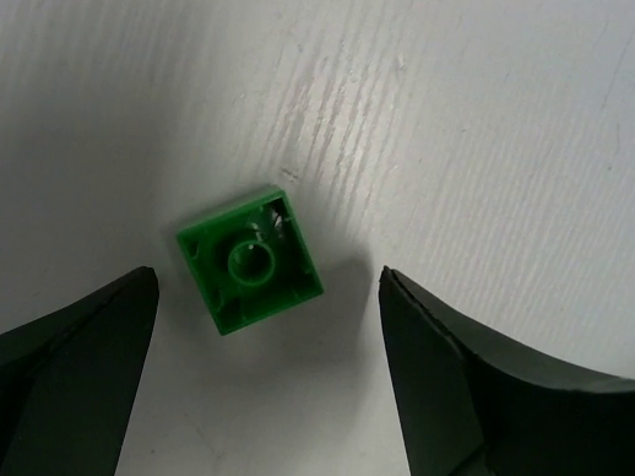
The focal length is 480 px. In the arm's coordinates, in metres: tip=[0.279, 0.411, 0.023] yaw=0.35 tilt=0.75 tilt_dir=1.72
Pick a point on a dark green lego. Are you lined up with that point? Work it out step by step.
Dark green lego: at (247, 254)
Where the gripper would land if it went straight down: (267, 279)
Error right in the picture: about -0.007 m
Error up in the picture: about 0.010 m
Picture right, in the arm's axes = (cos(yaw), sin(yaw)) = (cos(0.35), sin(0.35)) = (0.939, 0.343)
Picture up, in the arm's axes = (-sin(yaw), cos(yaw)) = (-0.343, 0.939)
Move = error right * picture right + error up * picture up = -0.007 * (0.939, 0.343) + 0.010 * (-0.343, 0.939) = (-0.010, 0.007) m
New position = tip + move = (0.279, 0.411) + (-0.010, 0.007) = (0.269, 0.418) m
Length of the move = sqrt((-0.010)^2 + 0.007^2) = 0.012 m
Lined up (within 0.02 m)? 0.012 < 0.02, so yes
